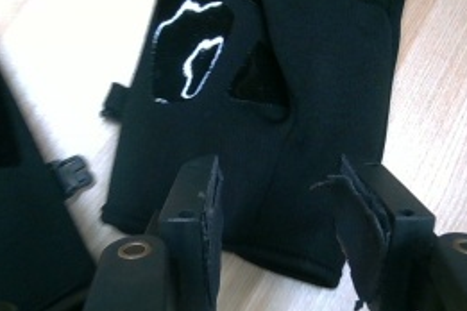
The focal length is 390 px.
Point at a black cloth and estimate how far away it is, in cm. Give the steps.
Pixel: (260, 90)
Endpoints: (111, 95), (384, 136)
Size in pixels = √((384 - 111)² + (136 - 95)²) = 276 px
True size ≈ 10.2 cm
Depth = focal length · true size / size in pixels = 390 · 10.2 / 276 = 14.4 cm
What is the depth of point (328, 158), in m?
0.138
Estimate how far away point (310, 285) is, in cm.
14.1
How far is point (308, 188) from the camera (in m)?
0.135
